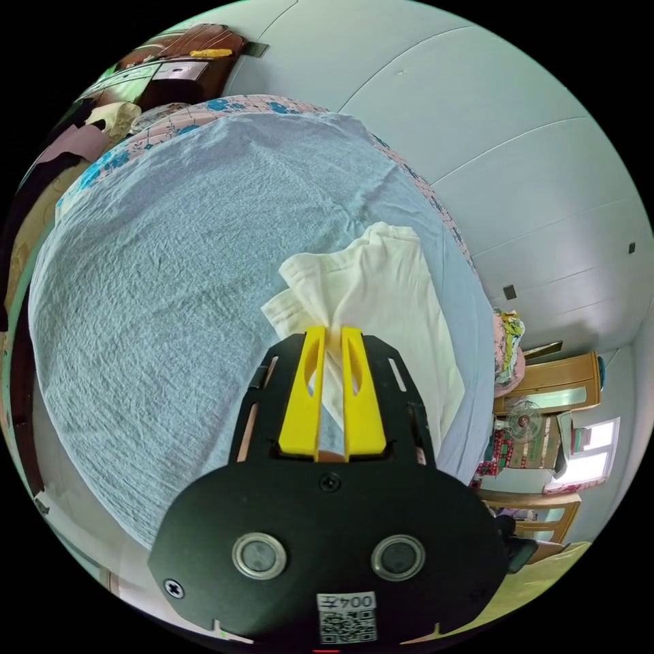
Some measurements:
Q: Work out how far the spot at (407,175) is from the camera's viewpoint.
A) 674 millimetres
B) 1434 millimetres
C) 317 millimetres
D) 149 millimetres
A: A
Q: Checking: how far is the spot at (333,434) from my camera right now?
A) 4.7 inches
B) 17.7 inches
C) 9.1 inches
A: C
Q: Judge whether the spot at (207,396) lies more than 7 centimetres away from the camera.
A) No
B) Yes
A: B
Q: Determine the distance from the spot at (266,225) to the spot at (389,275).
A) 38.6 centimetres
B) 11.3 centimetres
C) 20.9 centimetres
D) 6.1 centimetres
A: C
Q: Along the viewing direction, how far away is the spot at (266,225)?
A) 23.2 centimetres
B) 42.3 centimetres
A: A
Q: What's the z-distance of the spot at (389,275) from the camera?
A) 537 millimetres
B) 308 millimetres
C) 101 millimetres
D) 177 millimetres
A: B
